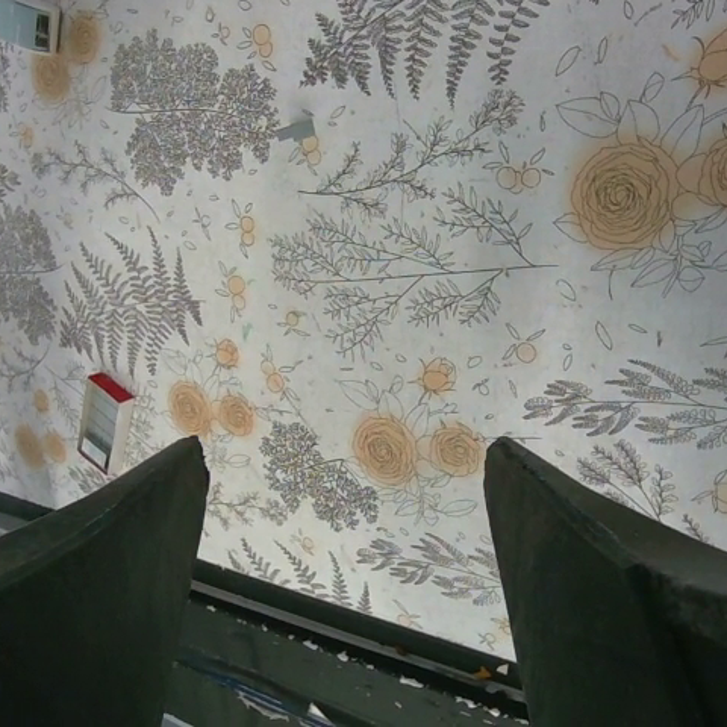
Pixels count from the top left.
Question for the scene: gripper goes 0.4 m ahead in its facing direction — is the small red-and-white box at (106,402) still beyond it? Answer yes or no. No.
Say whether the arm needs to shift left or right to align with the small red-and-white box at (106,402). From what I can see, left.
